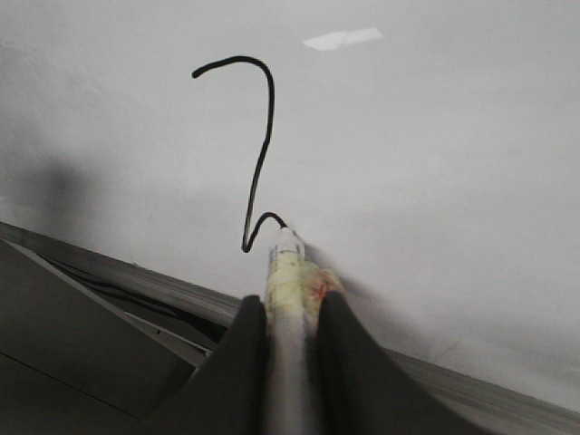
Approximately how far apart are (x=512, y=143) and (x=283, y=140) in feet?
0.298

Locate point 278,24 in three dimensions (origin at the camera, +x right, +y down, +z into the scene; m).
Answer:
(-0.006, -0.071, 0.172)

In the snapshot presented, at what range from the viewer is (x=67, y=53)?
271mm

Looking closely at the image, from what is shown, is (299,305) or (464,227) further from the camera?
(464,227)

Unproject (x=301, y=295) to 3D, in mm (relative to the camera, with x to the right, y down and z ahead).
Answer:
(2, 23, 114)

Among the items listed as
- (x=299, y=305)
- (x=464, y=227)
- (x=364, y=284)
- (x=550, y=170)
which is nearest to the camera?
(x=299, y=305)

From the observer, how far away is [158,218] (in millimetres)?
277

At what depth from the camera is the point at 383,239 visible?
0.584ft

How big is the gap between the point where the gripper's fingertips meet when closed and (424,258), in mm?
73

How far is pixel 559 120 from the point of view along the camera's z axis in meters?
0.126

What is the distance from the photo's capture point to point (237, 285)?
0.818 feet

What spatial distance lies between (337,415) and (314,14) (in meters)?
0.135

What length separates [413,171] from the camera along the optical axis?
0.159m

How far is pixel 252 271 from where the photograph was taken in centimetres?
23.7

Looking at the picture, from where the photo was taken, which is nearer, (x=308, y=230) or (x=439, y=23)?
(x=439, y=23)

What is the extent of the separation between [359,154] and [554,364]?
3.96 inches

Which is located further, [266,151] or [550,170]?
[266,151]

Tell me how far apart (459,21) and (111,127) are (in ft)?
0.693

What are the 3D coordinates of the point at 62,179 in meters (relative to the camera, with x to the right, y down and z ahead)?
(-0.176, -0.021, 0.341)

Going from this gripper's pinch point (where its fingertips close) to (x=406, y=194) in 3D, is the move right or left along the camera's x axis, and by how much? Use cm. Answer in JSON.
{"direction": "right", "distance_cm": 4.1}

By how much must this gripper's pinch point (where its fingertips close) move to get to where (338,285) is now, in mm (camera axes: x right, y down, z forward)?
(17, -2, 54)

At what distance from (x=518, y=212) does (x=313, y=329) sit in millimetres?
83

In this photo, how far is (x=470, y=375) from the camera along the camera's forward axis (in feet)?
0.574

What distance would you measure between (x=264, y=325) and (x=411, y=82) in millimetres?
97

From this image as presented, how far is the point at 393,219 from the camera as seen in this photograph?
172mm

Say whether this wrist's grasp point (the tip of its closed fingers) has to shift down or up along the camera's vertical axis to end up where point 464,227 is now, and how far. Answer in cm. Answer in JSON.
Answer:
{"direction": "up", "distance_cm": 2.5}

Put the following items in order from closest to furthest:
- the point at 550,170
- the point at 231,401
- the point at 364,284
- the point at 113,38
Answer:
the point at 231,401, the point at 550,170, the point at 364,284, the point at 113,38
